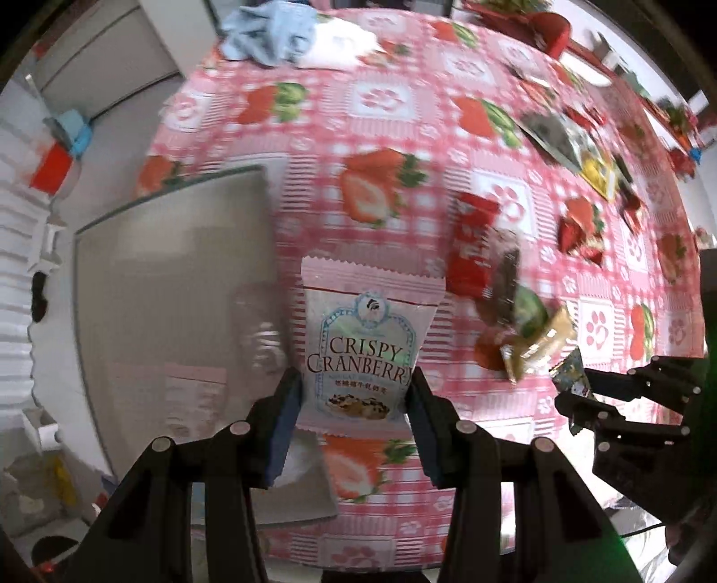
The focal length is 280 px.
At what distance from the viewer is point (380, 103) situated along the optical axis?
0.25 m

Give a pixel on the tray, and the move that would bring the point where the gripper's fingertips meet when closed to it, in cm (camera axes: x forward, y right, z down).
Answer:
[175, 287], offset (7.2, -15.2, -5.0)

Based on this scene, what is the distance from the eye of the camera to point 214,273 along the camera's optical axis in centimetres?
20.9

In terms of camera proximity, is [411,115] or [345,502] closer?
[345,502]

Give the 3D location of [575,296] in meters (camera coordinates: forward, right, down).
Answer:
(0.222, 0.236, -0.010)

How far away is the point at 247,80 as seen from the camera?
256mm

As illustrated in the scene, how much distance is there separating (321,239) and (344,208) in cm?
3.5

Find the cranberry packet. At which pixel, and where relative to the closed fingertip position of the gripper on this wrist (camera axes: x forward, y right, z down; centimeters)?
[365,345], offset (-2.6, 0.5, -2.0)

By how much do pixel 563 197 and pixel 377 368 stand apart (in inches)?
12.19

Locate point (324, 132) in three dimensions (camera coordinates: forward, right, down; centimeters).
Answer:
(24.2, -2.8, -17.9)

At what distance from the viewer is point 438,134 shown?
0.24 meters

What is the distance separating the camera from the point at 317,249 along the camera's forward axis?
229mm

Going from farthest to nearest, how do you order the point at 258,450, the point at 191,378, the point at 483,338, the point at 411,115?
the point at 411,115 → the point at 483,338 → the point at 191,378 → the point at 258,450

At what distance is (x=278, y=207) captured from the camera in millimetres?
233

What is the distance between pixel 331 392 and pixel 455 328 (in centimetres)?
14.7

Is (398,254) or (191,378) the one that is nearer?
(191,378)

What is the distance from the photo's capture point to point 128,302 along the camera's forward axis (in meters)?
0.19

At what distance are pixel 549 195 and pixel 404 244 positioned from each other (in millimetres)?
193

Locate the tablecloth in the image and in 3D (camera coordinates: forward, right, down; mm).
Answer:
(403, 116), at (244, 55, -205)

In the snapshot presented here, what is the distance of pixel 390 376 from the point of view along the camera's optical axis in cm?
10.5
